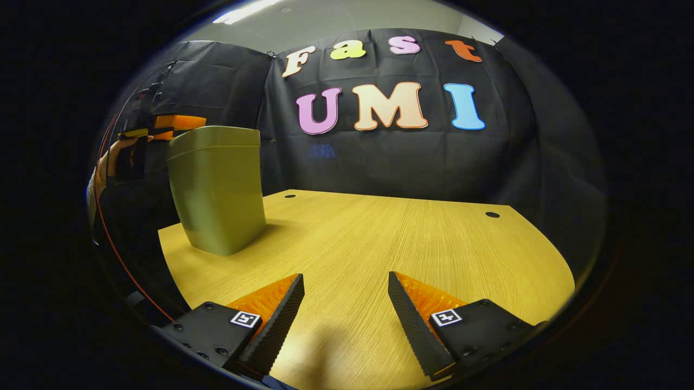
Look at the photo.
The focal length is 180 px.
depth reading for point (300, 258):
13 inches
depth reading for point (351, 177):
35 inches
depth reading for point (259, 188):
16 inches
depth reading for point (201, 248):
13 inches
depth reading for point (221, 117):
32 inches
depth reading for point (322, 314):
7 inches
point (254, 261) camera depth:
12 inches
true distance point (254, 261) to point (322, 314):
8 inches
